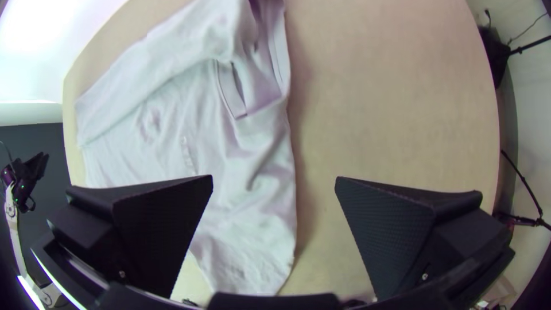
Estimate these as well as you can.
> Which lies at a shorter distance from the camera: point 329,228 or point 373,274?
point 373,274
> Depth to point 373,216, please.
about 6.8 centimeters
> distance from camera to point 379,125?
about 19.5 centimeters
